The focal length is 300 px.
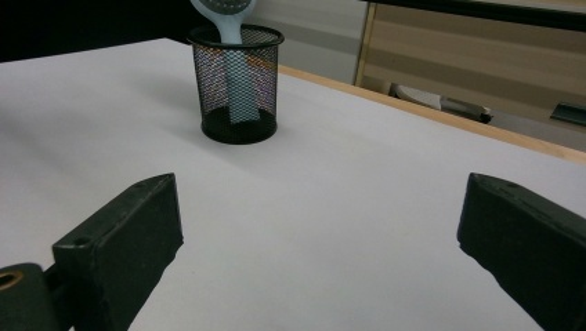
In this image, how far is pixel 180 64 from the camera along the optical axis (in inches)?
19.89

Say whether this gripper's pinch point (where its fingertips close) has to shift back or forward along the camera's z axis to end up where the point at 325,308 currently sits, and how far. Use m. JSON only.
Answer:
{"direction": "forward", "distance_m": 0.056}

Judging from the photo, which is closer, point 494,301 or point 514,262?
point 514,262

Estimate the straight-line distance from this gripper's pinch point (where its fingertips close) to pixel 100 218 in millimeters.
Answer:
70

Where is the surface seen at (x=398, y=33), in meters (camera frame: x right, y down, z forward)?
(0.472, -0.585, 1.328)

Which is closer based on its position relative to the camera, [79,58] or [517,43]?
[79,58]

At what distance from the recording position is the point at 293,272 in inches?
7.34

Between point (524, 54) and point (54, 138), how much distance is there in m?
1.411

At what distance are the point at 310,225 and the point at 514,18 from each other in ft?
3.192

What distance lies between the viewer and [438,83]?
1333 mm

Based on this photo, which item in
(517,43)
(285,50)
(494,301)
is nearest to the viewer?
(494,301)

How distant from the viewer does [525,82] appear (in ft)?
3.746

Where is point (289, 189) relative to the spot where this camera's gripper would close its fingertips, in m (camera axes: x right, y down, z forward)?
(-0.011, 0.014, 0.141)

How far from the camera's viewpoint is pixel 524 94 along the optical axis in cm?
116.4

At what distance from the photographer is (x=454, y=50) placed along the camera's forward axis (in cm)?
123.1

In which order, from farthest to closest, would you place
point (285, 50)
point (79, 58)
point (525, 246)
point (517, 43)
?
point (285, 50) > point (517, 43) > point (79, 58) > point (525, 246)

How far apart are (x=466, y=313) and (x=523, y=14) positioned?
984mm

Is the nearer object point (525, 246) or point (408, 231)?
point (525, 246)

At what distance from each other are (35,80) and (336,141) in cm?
41.3

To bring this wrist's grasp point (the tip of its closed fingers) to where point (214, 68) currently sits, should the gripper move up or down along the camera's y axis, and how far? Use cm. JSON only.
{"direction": "up", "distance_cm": 9.2}

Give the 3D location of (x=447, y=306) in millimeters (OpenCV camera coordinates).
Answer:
(90, 83, 174)

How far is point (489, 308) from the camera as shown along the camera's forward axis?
0.175m

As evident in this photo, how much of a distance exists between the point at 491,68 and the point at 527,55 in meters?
0.116

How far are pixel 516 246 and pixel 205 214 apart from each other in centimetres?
19.1

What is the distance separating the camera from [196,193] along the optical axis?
0.788 feet

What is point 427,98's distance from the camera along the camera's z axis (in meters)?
1.860

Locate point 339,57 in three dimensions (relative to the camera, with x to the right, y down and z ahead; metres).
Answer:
(0.235, -0.541, 1.501)
